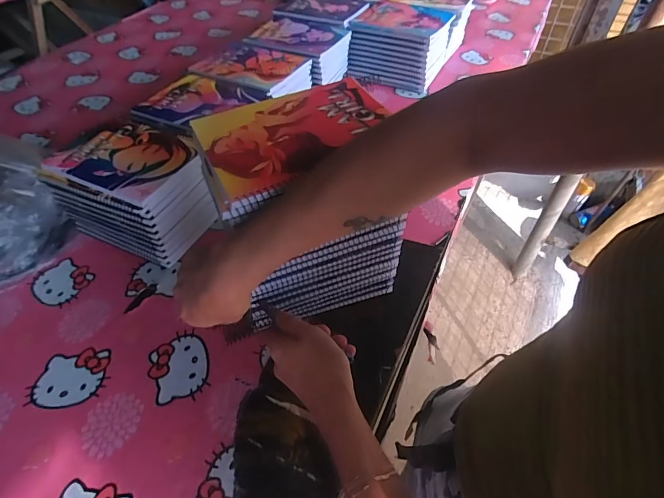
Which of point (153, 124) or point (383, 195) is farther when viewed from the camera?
point (153, 124)

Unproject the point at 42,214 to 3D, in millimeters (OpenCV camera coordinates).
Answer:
(-426, -51, 574)

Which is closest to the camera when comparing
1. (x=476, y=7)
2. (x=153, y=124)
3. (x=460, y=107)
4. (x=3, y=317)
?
(x=460, y=107)

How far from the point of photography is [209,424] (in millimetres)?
443

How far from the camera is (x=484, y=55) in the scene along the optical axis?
1.097 metres

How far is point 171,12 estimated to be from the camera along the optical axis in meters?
1.330

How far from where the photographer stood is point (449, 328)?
151.6 cm

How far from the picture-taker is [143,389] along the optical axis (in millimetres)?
472

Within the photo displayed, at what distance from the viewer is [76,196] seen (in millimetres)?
565

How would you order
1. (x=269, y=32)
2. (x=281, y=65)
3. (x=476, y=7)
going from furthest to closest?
(x=476, y=7) > (x=269, y=32) > (x=281, y=65)

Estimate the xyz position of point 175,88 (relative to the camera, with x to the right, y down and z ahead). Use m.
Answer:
(-0.289, -0.296, 0.719)

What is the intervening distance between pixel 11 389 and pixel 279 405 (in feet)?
1.080

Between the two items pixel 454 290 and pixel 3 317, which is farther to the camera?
pixel 454 290

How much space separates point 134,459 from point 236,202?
31.3 centimetres

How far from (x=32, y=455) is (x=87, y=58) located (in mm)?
1088

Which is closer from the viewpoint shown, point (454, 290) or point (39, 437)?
point (39, 437)

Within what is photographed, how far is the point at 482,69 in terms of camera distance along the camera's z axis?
3.469ft

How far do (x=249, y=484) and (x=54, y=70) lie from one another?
116.1cm

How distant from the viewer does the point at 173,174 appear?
1.788 feet

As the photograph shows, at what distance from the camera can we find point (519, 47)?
112.7 centimetres

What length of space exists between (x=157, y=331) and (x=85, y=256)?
20.4 cm

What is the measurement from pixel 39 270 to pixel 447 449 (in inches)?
24.46

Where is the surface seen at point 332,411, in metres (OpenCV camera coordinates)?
(0.000, 0.142, 0.341)
